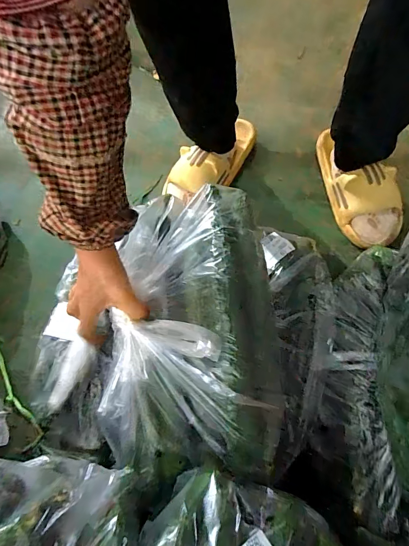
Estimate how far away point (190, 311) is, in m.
0.308
